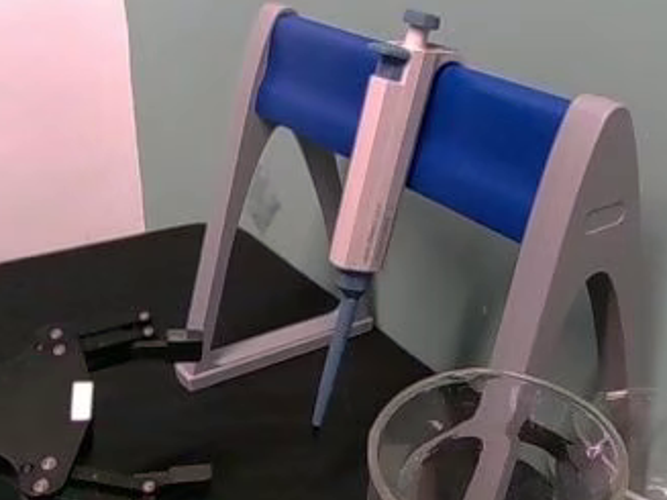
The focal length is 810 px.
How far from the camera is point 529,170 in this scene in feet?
1.180

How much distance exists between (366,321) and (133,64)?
0.560 metres

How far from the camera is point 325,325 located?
67.4 cm

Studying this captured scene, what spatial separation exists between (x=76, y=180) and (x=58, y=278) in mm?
365

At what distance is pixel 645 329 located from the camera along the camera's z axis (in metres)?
0.443

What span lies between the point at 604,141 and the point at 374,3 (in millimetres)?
314

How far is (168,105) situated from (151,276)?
11.93 inches

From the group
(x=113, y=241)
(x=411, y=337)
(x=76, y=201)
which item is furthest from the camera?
(x=76, y=201)

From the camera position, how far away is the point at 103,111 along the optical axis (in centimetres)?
107.7

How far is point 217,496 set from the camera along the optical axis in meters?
0.507

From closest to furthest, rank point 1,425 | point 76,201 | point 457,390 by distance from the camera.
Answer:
point 457,390 → point 1,425 → point 76,201

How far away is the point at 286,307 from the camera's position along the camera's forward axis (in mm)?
729

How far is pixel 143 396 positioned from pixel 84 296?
167 mm

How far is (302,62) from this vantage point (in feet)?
1.665

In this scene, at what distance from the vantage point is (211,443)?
554 mm

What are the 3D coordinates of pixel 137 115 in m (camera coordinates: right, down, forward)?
(-0.253, -0.178, 1.094)

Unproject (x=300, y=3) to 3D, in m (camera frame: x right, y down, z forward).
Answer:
(-0.026, -0.209, 0.683)

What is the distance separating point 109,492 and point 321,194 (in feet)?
1.029

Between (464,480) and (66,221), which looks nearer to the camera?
(464,480)

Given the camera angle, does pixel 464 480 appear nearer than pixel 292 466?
Yes

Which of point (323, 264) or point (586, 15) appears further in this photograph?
point (323, 264)

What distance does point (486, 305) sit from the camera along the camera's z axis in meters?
0.563

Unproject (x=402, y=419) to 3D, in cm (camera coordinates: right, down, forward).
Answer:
(1.4, 3.3, 15.8)
